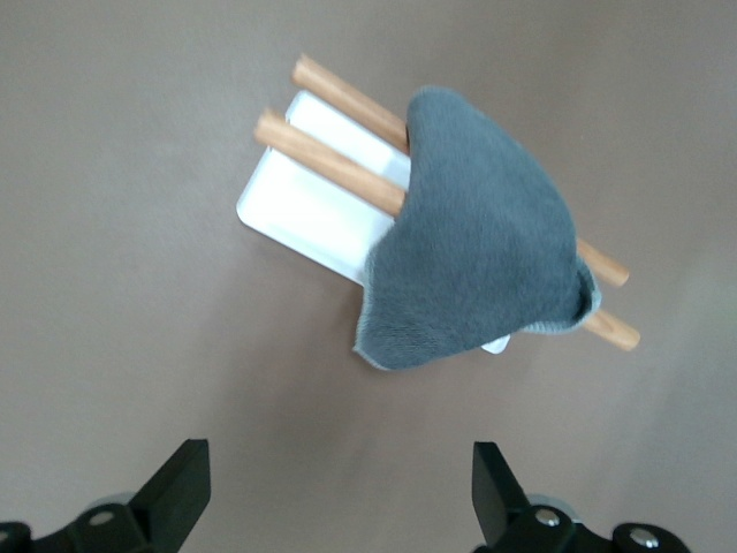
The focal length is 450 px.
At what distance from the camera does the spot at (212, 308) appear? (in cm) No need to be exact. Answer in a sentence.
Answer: I'd say 31 cm.
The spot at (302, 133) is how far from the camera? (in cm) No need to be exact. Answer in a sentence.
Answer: It's about 20 cm away.
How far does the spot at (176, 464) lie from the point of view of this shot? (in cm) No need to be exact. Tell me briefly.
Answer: 13 cm, roughly.
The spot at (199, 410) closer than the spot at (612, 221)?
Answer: yes
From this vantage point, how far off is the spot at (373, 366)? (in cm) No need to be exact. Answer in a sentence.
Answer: It's about 35 cm away.
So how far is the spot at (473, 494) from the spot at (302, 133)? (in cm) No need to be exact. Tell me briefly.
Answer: Roughly 16 cm.
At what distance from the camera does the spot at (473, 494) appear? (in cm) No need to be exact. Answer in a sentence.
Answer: It's roughly 15 cm from the lens.
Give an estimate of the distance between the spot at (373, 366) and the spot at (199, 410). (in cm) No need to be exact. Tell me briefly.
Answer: 13 cm or so.
